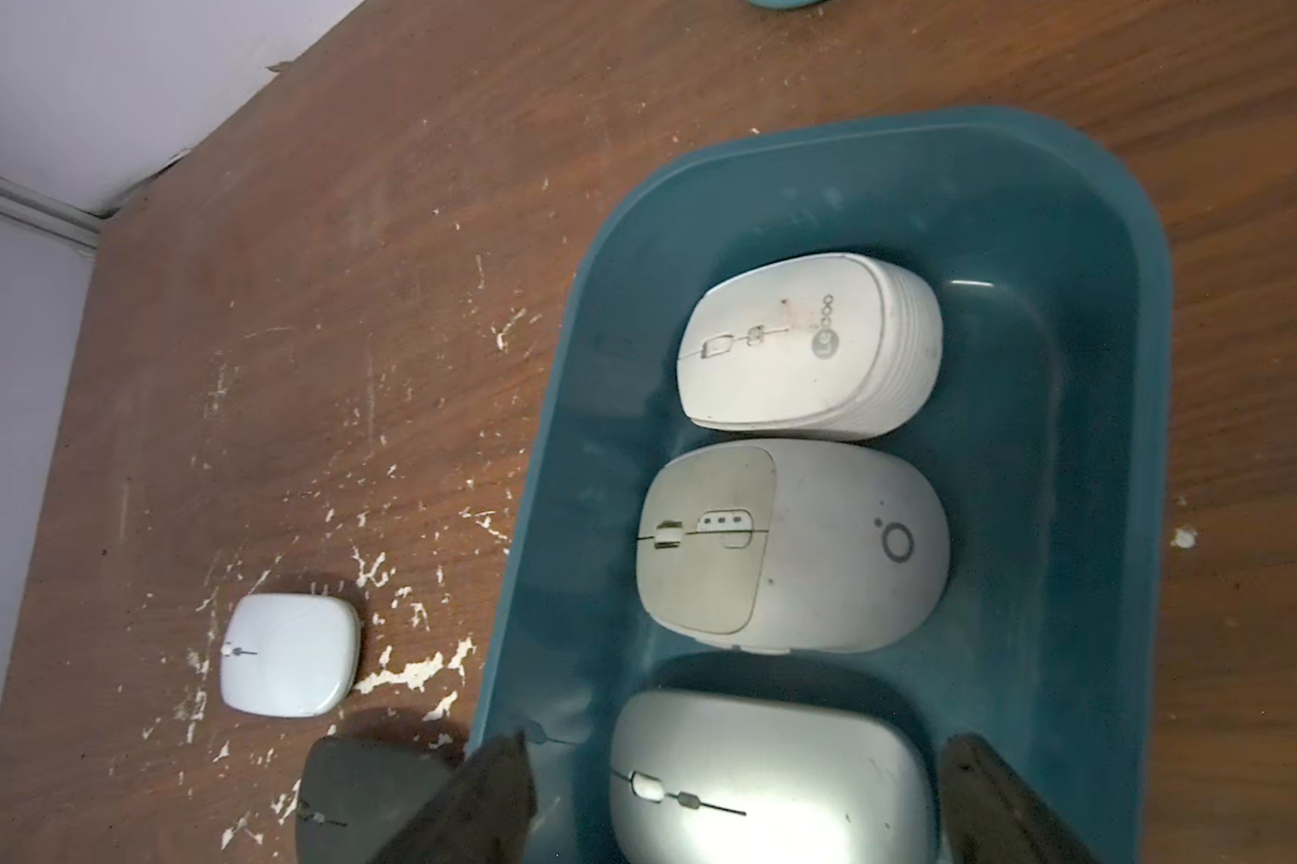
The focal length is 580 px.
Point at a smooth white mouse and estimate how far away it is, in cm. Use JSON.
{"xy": [792, 537], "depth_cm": 16.8}
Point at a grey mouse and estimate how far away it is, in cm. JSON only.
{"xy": [769, 804], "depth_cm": 16.6}
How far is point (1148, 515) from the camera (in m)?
0.113
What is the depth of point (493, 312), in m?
0.307
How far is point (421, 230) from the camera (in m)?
0.351
